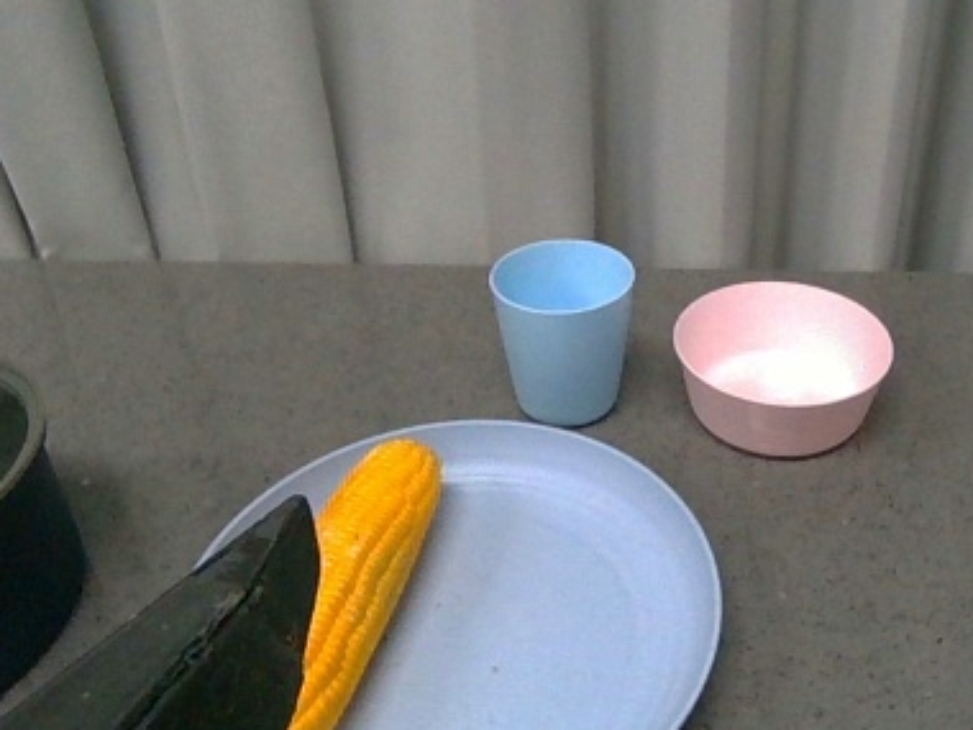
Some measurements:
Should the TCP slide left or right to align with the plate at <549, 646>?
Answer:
left
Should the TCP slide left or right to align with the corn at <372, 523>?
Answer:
left
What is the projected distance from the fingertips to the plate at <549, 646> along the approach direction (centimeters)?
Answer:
22.1
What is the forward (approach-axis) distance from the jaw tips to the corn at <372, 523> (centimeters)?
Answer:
24.8
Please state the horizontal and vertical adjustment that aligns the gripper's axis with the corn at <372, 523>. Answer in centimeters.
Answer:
left 11.9 / down 23.0
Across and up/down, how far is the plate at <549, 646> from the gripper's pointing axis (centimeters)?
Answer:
left 4.4 / down 27.3
